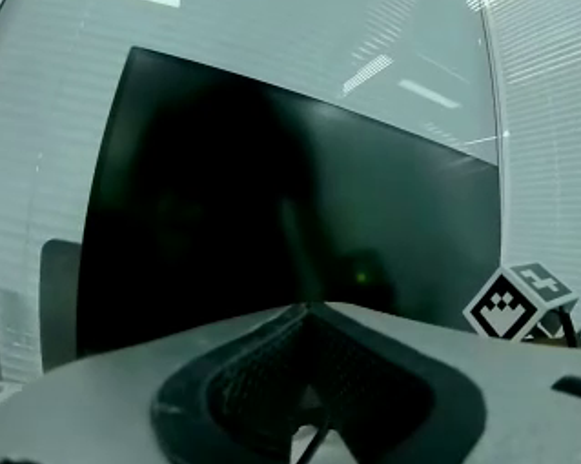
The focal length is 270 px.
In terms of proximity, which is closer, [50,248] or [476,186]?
[50,248]

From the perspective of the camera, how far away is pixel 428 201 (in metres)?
0.359

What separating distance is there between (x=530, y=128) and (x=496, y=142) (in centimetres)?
11.9

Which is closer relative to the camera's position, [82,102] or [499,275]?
[499,275]

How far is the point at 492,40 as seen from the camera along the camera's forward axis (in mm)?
675

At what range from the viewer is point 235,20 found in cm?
39.9

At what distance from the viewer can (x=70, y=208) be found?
0.357m

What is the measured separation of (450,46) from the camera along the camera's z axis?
0.611 m

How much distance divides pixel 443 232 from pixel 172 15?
0.572 m

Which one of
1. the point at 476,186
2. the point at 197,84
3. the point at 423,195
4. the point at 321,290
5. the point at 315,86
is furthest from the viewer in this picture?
the point at 315,86

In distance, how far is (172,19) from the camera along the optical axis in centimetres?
36.0

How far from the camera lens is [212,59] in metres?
0.398

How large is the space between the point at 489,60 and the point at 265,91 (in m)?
0.934

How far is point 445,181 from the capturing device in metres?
0.372

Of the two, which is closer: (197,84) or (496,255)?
(197,84)

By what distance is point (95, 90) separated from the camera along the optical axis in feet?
1.117

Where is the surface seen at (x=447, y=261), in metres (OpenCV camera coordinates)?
(0.232, 0.051, 0.384)

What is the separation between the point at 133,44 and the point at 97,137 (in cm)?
16.7

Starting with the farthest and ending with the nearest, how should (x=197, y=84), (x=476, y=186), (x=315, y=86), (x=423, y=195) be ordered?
1. (x=315, y=86)
2. (x=476, y=186)
3. (x=423, y=195)
4. (x=197, y=84)

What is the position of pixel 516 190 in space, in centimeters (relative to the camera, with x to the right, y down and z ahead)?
(68.3, -9.5, 68.6)

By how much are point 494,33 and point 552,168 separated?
0.537m

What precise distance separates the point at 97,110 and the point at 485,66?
3.538 ft

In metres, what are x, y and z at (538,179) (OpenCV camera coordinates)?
(0.711, -0.116, 0.619)
